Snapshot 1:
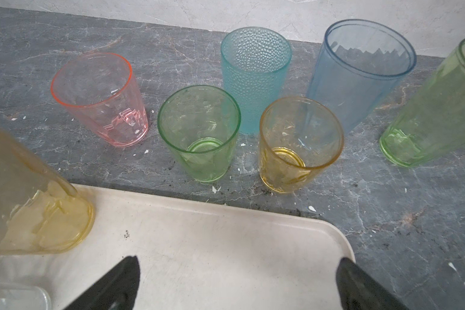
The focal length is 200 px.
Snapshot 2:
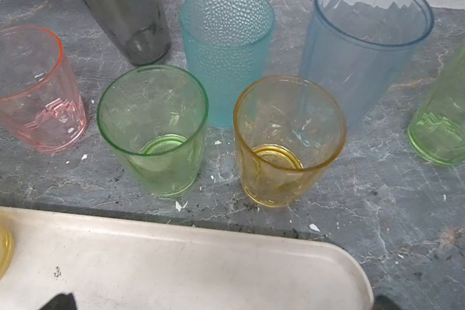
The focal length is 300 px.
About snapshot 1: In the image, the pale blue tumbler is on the right.
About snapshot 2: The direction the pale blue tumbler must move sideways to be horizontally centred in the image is left.
